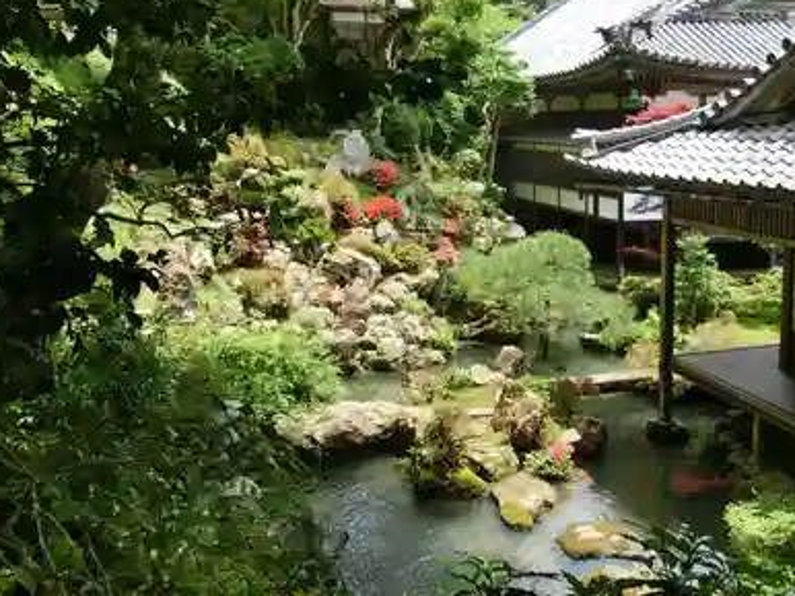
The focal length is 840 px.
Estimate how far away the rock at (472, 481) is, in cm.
753.9
